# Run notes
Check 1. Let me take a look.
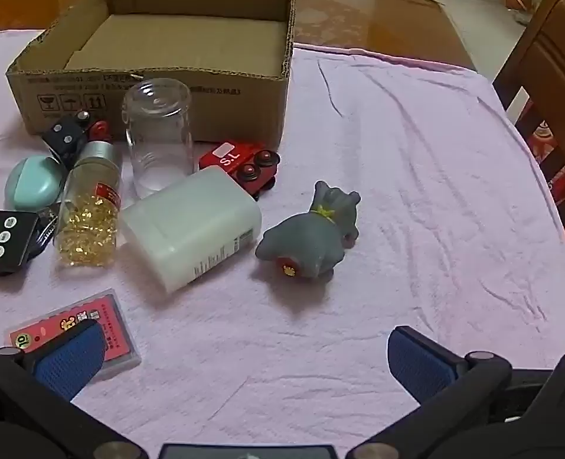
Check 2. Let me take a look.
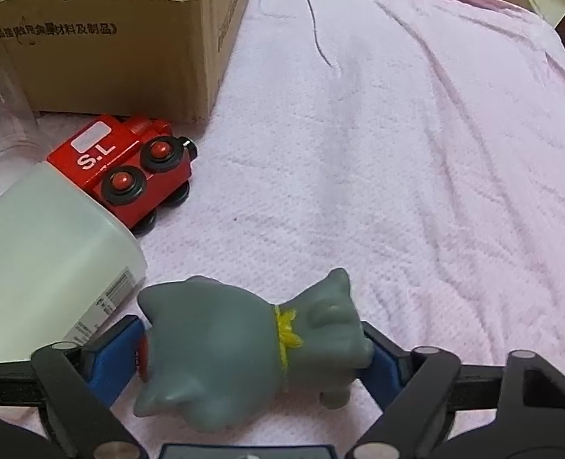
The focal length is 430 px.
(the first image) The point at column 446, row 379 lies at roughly 3.8 inches from the camera.
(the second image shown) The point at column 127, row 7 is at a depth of 5.8 inches.
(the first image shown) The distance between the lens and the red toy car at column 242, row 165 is 13.2 inches.
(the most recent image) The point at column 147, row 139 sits 7.0 inches from the camera.
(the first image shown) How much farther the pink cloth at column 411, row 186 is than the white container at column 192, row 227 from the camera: 3.8 inches.
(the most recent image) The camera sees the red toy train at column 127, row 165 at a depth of 6.6 inches.
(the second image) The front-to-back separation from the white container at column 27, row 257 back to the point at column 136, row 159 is 1.6 inches.
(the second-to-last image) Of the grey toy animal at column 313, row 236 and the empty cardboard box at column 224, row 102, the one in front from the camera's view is the grey toy animal.
